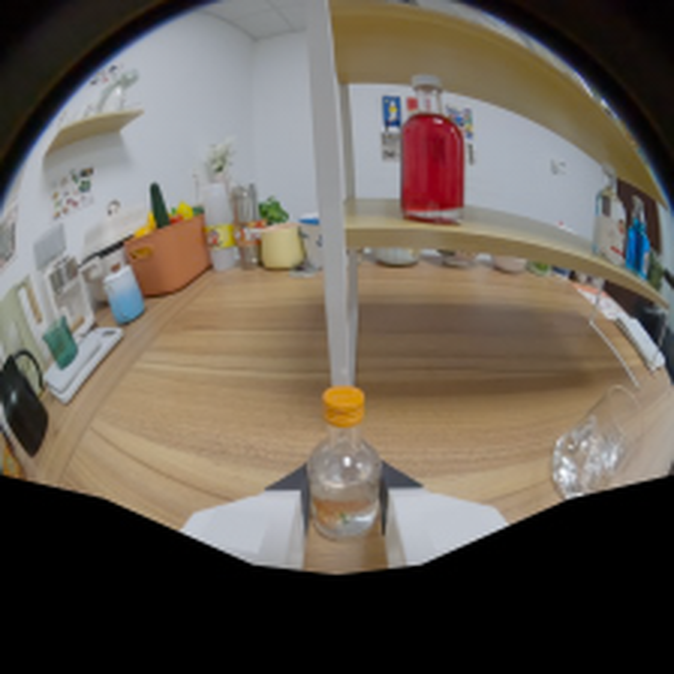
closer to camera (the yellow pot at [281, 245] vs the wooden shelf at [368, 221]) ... The wooden shelf
